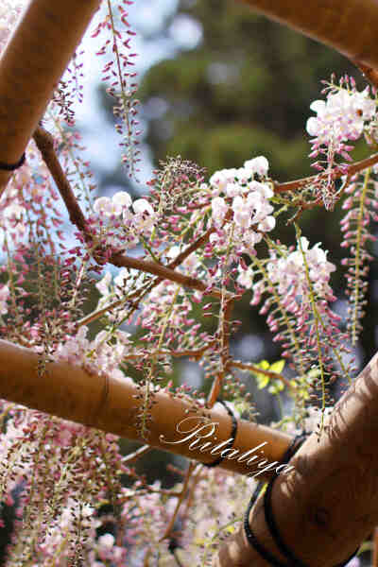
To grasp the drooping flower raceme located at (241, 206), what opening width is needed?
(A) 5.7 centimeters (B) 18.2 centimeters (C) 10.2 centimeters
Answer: A
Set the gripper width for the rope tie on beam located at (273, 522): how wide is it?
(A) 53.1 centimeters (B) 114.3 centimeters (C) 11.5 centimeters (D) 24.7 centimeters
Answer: C
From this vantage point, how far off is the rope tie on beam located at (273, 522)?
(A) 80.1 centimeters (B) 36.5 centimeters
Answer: A
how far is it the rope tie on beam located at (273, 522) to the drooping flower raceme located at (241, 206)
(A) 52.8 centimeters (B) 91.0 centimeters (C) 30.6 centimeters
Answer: C
